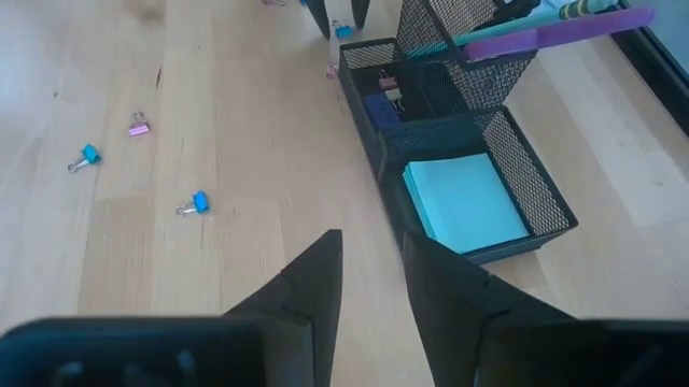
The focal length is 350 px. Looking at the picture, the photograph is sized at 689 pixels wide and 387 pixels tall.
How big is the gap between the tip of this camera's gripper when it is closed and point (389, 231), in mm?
156

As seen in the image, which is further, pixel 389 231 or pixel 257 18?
pixel 257 18

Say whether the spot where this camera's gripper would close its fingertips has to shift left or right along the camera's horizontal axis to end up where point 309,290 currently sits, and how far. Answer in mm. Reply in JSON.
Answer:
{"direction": "left", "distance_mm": 17}

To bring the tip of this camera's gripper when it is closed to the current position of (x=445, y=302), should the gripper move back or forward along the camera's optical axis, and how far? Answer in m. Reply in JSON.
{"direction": "back", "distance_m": 0.035}

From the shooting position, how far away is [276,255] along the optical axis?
0.25m

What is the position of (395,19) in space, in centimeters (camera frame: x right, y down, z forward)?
(5.5, -18.7, 37.3)

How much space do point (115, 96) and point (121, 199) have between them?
0.11 m

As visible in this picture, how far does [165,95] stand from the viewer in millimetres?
311

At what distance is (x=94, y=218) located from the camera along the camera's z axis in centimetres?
25.5

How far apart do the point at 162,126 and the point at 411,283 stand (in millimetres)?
277

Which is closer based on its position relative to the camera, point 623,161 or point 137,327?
point 137,327

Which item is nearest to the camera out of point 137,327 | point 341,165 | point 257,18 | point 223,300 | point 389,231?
point 137,327

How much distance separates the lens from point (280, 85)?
0.32 meters

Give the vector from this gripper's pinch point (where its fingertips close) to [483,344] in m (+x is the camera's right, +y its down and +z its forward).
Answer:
(0.013, 0.007, -0.050)

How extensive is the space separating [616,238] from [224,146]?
32.2 cm

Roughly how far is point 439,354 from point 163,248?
0.23 meters

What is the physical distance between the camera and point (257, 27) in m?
0.36

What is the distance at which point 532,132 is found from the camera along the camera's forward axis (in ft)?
1.03

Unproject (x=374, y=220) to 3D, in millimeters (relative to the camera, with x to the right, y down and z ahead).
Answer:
(23, 21, 267)

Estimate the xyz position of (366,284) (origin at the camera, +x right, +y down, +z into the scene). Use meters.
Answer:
(0.015, 0.064, 0.244)

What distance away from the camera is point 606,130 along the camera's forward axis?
12.57 inches

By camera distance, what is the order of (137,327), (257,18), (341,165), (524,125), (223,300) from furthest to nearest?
(257,18) > (524,125) > (341,165) > (223,300) > (137,327)

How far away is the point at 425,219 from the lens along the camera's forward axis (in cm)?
25.7

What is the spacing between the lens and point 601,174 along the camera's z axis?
29.7cm

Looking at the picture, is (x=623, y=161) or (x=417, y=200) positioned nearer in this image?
(x=417, y=200)

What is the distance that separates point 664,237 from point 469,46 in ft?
0.75

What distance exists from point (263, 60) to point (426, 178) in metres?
0.20
